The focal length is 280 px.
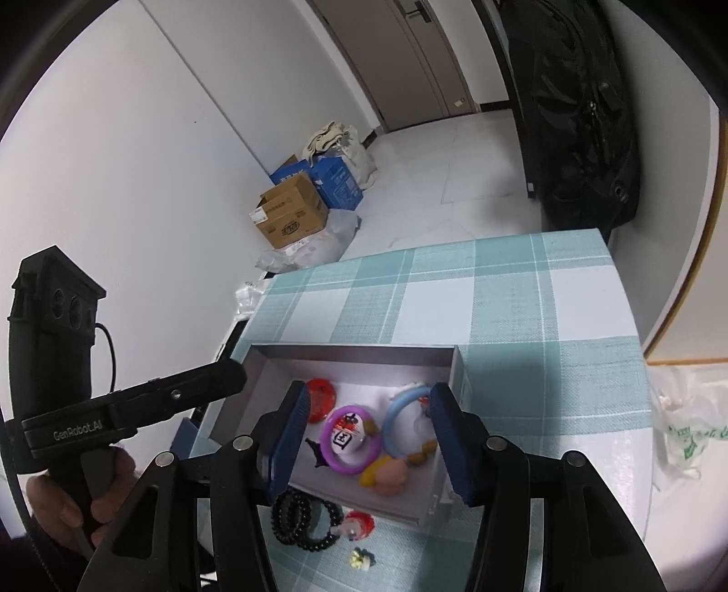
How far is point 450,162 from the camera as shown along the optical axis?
1308 mm

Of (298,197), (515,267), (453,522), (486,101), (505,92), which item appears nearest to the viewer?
(453,522)

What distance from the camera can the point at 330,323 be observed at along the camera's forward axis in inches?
11.85

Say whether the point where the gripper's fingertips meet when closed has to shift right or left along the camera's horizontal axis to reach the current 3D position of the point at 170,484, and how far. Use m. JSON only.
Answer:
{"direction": "left", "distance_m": 0.054}

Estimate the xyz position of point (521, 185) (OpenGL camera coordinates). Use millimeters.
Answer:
(624, 541, -953)

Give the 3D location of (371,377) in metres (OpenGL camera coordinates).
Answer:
(0.001, -0.047, -0.212)

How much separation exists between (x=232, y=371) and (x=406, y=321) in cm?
16.8

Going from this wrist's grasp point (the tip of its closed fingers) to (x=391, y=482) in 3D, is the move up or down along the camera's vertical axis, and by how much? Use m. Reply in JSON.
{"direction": "down", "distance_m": 0.069}

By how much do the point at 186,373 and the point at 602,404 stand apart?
24.5cm

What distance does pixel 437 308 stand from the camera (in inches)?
9.87

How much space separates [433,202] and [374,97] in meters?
1.572

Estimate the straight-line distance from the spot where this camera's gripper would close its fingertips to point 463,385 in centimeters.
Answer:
6.2

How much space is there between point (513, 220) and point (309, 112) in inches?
56.11

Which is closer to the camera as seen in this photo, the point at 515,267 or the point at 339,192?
the point at 515,267

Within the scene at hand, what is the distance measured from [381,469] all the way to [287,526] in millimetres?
99

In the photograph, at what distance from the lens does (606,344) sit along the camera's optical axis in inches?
5.95

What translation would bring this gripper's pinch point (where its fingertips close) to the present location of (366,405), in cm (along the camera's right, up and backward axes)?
(-0.5, -3.6, -8.9)

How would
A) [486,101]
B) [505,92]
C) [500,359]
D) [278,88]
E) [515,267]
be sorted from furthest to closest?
[486,101] > [505,92] > [278,88] > [515,267] > [500,359]

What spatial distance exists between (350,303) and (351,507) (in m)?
0.219

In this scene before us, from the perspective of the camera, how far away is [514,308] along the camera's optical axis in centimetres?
21.1

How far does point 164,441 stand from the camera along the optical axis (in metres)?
0.751

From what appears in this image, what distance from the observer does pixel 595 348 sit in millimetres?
155

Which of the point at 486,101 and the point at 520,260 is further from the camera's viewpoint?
the point at 486,101

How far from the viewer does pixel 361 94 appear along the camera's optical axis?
183.5 centimetres

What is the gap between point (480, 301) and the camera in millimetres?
232

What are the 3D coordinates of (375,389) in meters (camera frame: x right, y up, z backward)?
(0.004, -0.060, -0.223)

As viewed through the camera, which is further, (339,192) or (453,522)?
(339,192)
